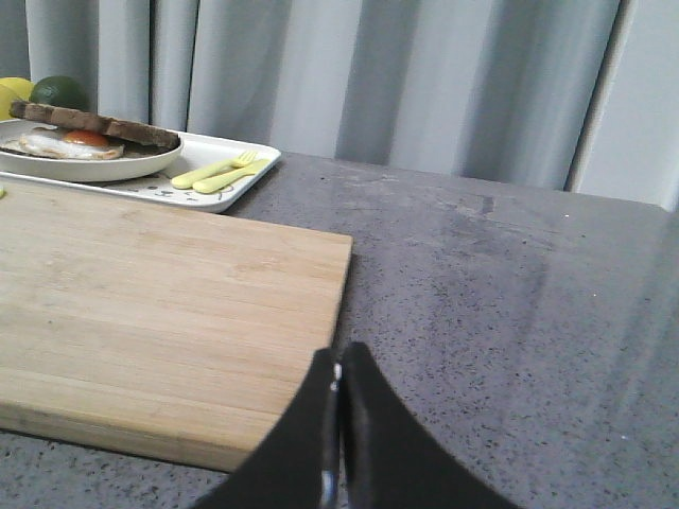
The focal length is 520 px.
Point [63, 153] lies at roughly 19.9 inches from the camera.
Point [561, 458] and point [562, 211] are 18.0 inches apart.
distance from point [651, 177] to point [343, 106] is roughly 16.9 inches
